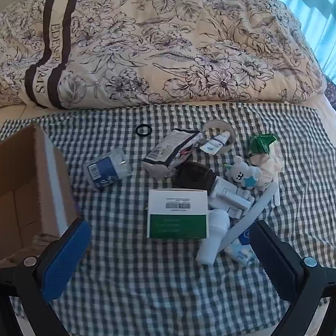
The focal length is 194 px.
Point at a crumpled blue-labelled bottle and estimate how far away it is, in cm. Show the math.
Pixel: (108, 168)
Edges: (101, 156), (113, 183)
Apparent span = √((113 - 101)² + (183 - 156)²) = 30 px
Physical span ≈ 5.6 cm
Distance from the camera = focal length × physical span / apparent span = 194 × 5.6 / 30 = 36.2 cm
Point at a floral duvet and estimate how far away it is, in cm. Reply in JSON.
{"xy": [146, 42], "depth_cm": 48.9}
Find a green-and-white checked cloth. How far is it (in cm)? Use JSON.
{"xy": [127, 296], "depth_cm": 26.5}
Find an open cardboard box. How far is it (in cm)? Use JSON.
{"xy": [11, 199], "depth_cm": 33.4}
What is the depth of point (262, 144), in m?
0.38
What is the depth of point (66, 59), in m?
0.49
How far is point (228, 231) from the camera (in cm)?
32.0
